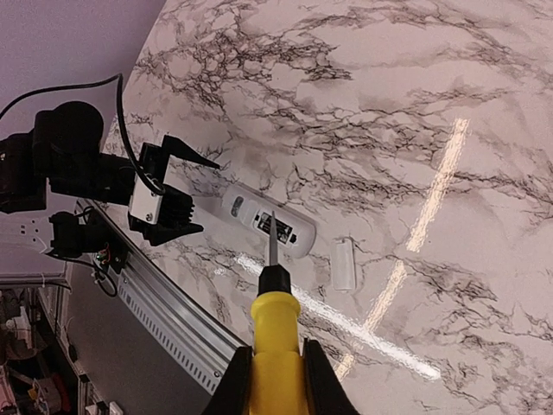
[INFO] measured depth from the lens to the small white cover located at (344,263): 32.9 cm.
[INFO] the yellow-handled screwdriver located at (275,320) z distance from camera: 9.4 cm.
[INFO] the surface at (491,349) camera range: 23.1 cm.
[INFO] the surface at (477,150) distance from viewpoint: 26.1 cm.
